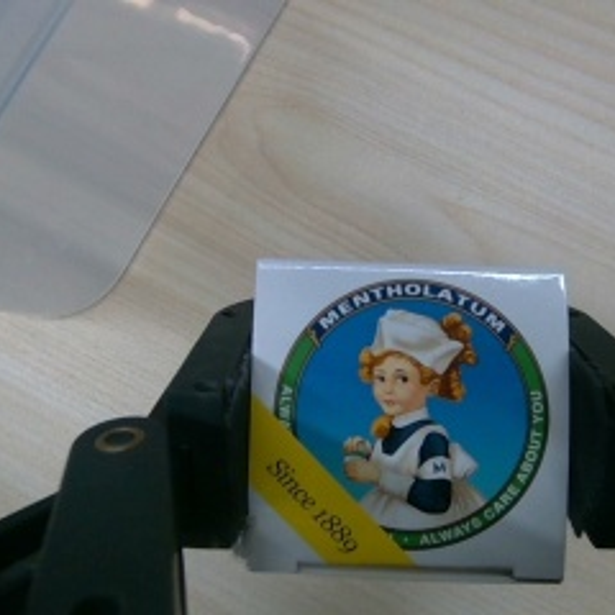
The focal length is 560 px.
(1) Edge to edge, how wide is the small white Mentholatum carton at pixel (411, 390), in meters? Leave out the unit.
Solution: 0.041
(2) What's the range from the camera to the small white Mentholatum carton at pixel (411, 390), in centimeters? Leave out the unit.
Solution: 7.1
